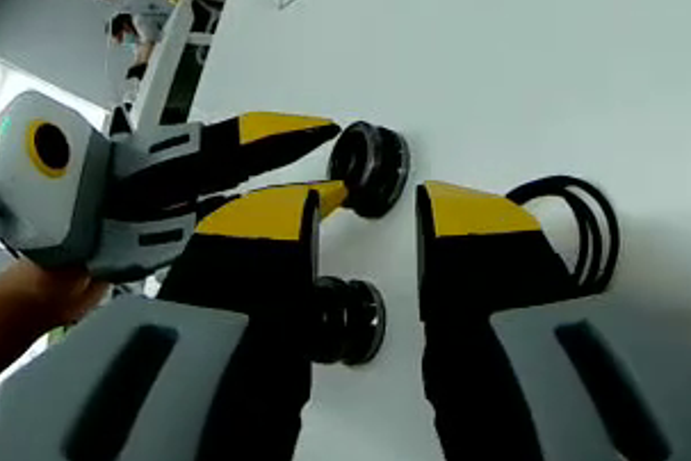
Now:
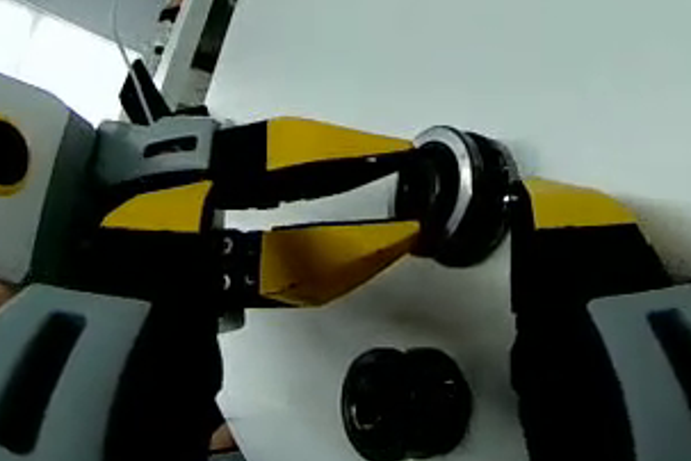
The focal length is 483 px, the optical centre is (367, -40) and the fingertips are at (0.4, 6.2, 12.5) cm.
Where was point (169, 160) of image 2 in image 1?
[169, 152]
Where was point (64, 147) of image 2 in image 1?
[91, 147]
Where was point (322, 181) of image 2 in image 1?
[278, 151]
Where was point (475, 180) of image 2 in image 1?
[377, 156]
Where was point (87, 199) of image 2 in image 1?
[108, 185]
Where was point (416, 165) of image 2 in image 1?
[344, 144]
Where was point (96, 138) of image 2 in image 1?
[111, 144]
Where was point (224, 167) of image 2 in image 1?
[210, 148]
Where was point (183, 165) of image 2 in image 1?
[180, 152]
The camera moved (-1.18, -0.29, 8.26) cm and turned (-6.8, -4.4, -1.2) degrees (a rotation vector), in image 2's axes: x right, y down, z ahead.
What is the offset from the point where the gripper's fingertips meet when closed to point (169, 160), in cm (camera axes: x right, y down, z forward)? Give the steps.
In image 1: (169, 152)
Lens distortion: noticeable, but triangulation still works here
With the camera's turn undone = (169, 152) rotated by (6.8, 4.4, 1.2) degrees = (214, 81)
Shift in y = 81 - 160 = -79 px
Pixels from centre = 81 - (-40) = 121 px
Depth = (focal length * move down - pixels from centre * move ahead) / shift = (483 * (-0.29) - 121 * 8.26) / (-79) = (-140.07 - 999.46) / (-79) = -1139.53 / (-79) = 14.4 cm
Right of the camera ≈ -6.7 cm
Down from the camera ≈ 6.8 cm
Offset = (right, down, depth) - fingertips = (-6.7, 6.8, 14.4) - (0.4, 6.2, 12.5) = (-7.1, 0.6, 1.9) cm
Would the fingertips close on that exact spot? no
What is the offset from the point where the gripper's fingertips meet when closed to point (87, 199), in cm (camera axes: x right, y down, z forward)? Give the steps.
In image 1: (108, 185)
Lens distortion: noticeable, but triangulation still works here
With the camera's turn undone = (108, 185) rotated by (6.8, 4.4, 1.2) degrees = (160, 107)
Shift in y = 107 - 199 = -92 px
Pixels from centre = 107 - (-40) = 147 px
Depth = (focal length * move down - pixels from centre * move ahead) / shift = (483 * (-0.29) - 147 * 8.26) / (-92) = (-140.07 - 1214.22) / (-92) = -1354.29 / (-92) = 14.7 cm
Right of the camera ≈ -10.8 cm
Down from the camera ≈ 9.2 cm
Offset = (right, down, depth) - fingertips = (-10.8, 9.2, 14.7) - (0.4, 6.2, 12.5) = (-11.2, 3.0, 2.2) cm
Would the fingertips close on that exact spot? no
